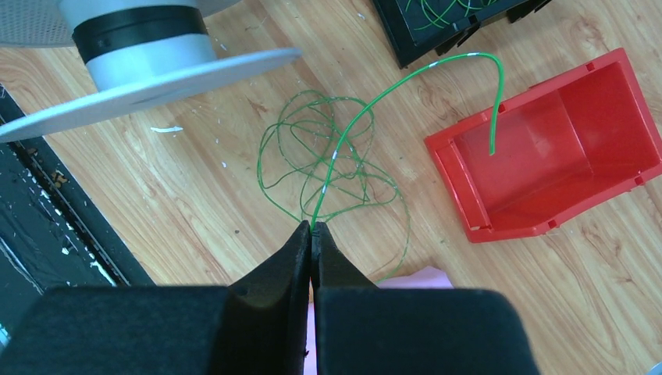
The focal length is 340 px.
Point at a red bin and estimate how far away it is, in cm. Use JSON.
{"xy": [580, 142], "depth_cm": 37.4}
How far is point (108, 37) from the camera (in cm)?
18.4
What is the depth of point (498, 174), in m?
0.372
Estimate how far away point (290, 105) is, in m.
0.363
